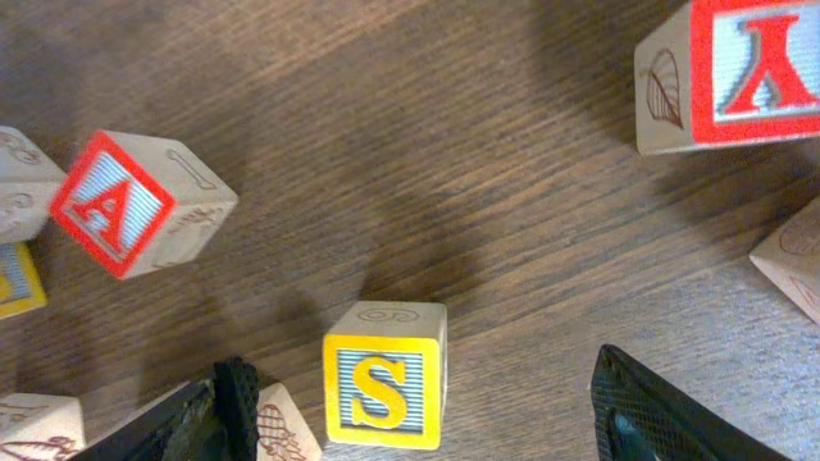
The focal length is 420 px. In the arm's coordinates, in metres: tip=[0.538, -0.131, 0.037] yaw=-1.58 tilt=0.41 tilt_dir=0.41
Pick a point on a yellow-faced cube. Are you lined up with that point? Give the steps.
Yellow-faced cube: pixel (386, 341)
Spot straight below the gripper: (411, 366)
Offset right in the picture ≈ -0.007 m
Offset up in the picture ≈ 0.006 m
Picture right, in the arm's axes = (cos(yaw), sin(yaw)) = (cos(-1.58), sin(-1.58)) = (-0.009, -1.000)
Picture up, in the arm's axes = (-sin(yaw), cos(yaw)) = (1.000, -0.009)
Move = offset right × picture right + offset up × picture up = -0.007 × (-0.009, -1.000) + 0.006 × (1.000, -0.009) = (0.006, 0.007) m
Target = tip + move = (0.538, -0.131) + (0.006, 0.007) = (0.544, -0.124) m
Length of the move = √(0.006² + 0.007²) = 0.009 m
Lined up (within 0.02 m)? 0.009 < 0.02, so yes
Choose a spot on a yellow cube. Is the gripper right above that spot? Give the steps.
Yellow cube: pixel (21, 288)
Spot straight below the gripper: (411, 366)
Offset right in the picture ≈ -0.149 m
Offset up in the picture ≈ 0.007 m
Picture right, in the arm's axes = (cos(yaw), sin(yaw)) = (cos(-1.58), sin(-1.58)) = (-0.009, -1.000)
Picture up, in the arm's axes = (-sin(yaw), cos(yaw)) = (1.000, -0.009)
Move = offset right × picture right + offset up × picture up = -0.149 × (-0.009, -1.000) + 0.007 × (1.000, -0.009) = (0.008, 0.149) m
Target = tip + move = (0.538, -0.131) + (0.008, 0.149) = (0.546, 0.018) m
Length of the move = √(0.008² + 0.149²) = 0.149 m
Lined up (within 0.02 m)? 0.149 ≥ 0.02, so no
